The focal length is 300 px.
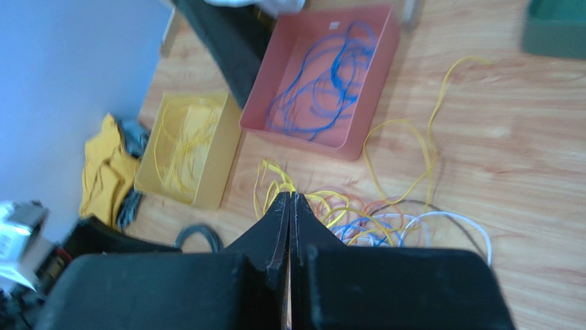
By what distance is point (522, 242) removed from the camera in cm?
28.8

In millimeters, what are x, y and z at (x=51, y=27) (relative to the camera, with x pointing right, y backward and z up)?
(-506, -623, 290)

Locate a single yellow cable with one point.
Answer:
(419, 138)

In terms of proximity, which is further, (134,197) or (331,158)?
(134,197)

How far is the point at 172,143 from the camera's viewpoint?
0.61m

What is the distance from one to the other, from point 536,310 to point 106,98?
875mm

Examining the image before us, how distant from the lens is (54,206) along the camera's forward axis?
68.3cm

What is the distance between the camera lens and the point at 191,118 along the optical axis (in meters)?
0.61

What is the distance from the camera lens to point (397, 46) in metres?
0.41

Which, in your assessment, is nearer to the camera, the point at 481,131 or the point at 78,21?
the point at 481,131

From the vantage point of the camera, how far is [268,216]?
10.7 cm

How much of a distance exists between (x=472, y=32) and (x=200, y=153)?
47.2cm

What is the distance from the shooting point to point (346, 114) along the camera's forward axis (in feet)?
1.40

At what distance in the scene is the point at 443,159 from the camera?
34.5 cm

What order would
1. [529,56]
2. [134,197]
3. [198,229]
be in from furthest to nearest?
[134,197] → [198,229] → [529,56]

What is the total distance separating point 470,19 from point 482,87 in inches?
3.85

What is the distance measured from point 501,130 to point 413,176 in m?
0.10

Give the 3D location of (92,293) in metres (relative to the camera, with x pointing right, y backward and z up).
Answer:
(-0.021, -0.031, -0.014)
